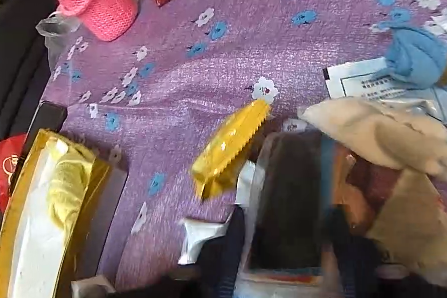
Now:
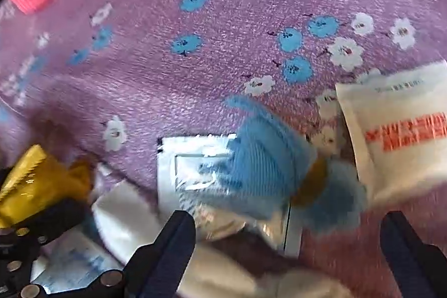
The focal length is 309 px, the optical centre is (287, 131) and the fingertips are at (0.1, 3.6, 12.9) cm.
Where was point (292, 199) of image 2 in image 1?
[438, 85]
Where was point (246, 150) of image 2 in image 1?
[408, 51]
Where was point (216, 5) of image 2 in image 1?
out of view
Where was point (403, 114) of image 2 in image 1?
out of view
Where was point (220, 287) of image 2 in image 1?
[429, 137]
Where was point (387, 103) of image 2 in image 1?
out of view
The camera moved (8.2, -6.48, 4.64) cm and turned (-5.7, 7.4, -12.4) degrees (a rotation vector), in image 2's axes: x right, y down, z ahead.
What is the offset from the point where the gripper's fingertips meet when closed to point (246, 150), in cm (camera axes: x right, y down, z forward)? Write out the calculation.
In image 1: (408, 51)
Lens distortion: too large to triangulate
Estimated depth ~ 13.9 cm
Right of the camera = (x - centre x) * depth / focal length = (246 - 287) * 13.9 / 309 = -1.8 cm
Down from the camera = (y - centre y) * depth / focal length = (150 - 131) * 13.9 / 309 = 0.9 cm
From the fingertips = (right, down, depth) - fingertips = (-1.8, 0.9, 13.9) - (0.1, 3.6, 12.9) = (-1.9, -2.7, 1.0) cm
Between the fingers? no
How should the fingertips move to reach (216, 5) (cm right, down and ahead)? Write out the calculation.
In image 1: out of view, so can't triangulate
Estimated depth ~ 22.5 cm
Right of the camera ~ -5.6 cm
Down from the camera ~ -10.0 cm
From the fingertips = (right, down, depth) - fingertips = (-5.6, -10.0, 22.5) - (0.1, 3.6, 12.9) = (-5.7, -13.6, 9.6) cm
Between the fingers? no
